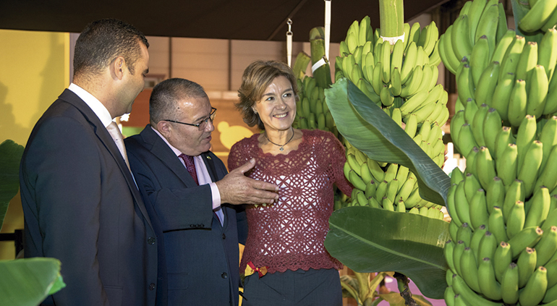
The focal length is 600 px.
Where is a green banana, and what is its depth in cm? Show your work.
Location: (531, 166)
Edges: (526, 196), (537, 140)
Span in the image = √((537 - 526)² + (196 - 140)²) = 57 px
Actual span ≈ 14.2 cm
Depth = focal length × actual span / span in the image = 600 × 14.2 / 57 = 149.5 cm
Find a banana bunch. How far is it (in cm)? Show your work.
Location: (403, 103)
Edges: (398, 210), (404, 25)
Span in the image = √((404 - 398)² + (210 - 25)²) = 185 px
Actual span ≈ 70.6 cm
Depth = focal length × actual span / span in the image = 600 × 70.6 / 185 = 229.0 cm
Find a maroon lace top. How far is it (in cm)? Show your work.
Location: (296, 202)
Edges: (281, 271), (304, 129)
Span in the image = √((304 - 281)² + (271 - 129)²) = 144 px
Actual span ≈ 57.1 cm
Depth = focal length × actual span / span in the image = 600 × 57.1 / 144 = 237.9 cm
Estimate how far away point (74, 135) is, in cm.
179.6
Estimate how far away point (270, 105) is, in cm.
248.7
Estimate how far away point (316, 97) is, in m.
3.097
